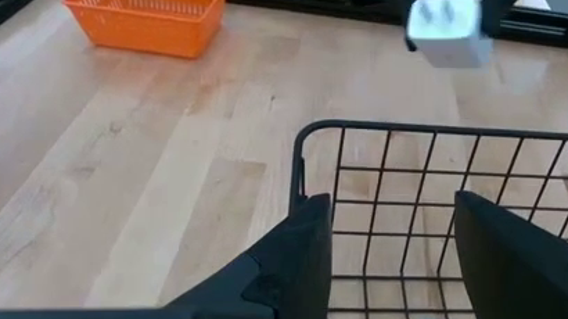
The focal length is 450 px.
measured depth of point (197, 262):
13.5 inches
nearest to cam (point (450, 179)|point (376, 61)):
Point (450, 179)
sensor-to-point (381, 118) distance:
17.9 inches
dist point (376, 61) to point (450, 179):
7.5 inches
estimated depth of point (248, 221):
14.5 inches
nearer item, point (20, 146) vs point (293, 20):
Point (20, 146)
